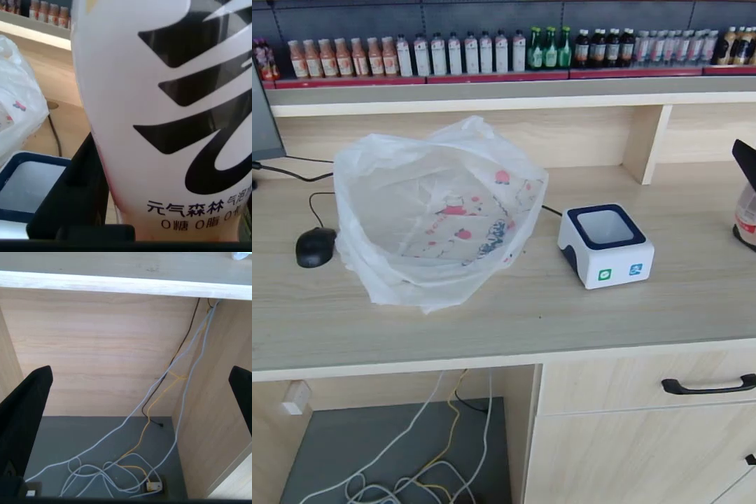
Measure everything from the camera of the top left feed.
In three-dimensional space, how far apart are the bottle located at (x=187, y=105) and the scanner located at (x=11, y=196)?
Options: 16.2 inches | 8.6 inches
8.6 inches
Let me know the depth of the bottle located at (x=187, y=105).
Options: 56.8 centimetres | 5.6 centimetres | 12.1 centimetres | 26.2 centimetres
5.6 centimetres
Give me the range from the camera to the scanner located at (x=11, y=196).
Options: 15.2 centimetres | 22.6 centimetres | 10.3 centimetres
22.6 centimetres
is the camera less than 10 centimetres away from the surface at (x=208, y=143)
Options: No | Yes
Yes
